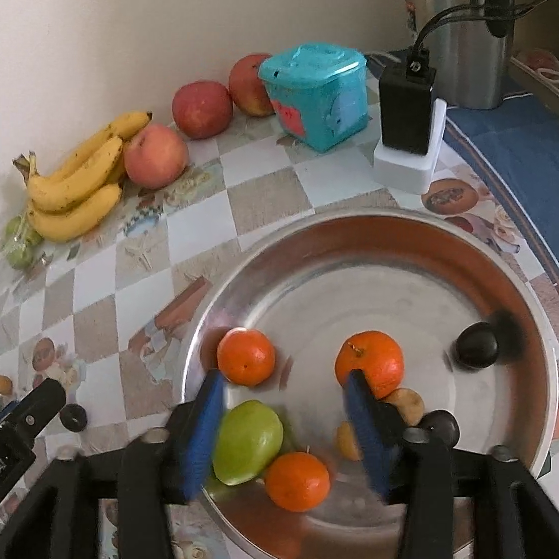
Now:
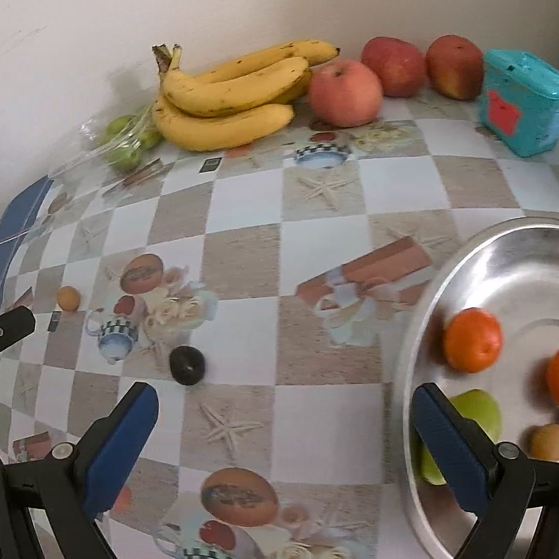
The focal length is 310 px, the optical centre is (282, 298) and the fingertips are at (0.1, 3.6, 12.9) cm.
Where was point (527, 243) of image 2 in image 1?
[299, 247]
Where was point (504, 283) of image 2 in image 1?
[286, 292]
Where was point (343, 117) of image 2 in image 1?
[154, 181]
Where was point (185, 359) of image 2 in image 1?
[70, 414]
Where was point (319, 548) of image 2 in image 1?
[184, 543]
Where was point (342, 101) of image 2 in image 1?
[146, 169]
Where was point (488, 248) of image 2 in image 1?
[248, 269]
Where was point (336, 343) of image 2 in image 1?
[157, 381]
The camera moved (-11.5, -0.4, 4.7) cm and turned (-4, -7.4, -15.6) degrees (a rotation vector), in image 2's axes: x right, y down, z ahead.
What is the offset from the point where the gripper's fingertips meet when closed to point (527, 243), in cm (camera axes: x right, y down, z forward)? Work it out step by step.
Same point in image 1: (299, 247)
Lens distortion: too large to triangulate
Depth ≈ 15.4 cm
Right of the camera ≈ 16.1 cm
Down from the camera ≈ -3.6 cm
Offset = (right, down, depth) − fingertips = (16.1, -3.6, 15.4) − (0.1, 3.6, 12.9) = (16.0, -7.2, 2.5) cm
Is that point where the fingertips would close? no
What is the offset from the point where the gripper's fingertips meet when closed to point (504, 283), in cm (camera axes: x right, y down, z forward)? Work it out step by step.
Same point in image 1: (286, 292)
Lens distortion: too large to triangulate
Depth ≈ 16.7 cm
Right of the camera ≈ 14.7 cm
Down from the camera ≈ -1.0 cm
Offset = (right, down, depth) − fingertips = (14.7, -1.0, 16.7) − (0.1, 3.6, 12.9) = (14.6, -4.6, 3.8) cm
Is that point where the fingertips would close? no
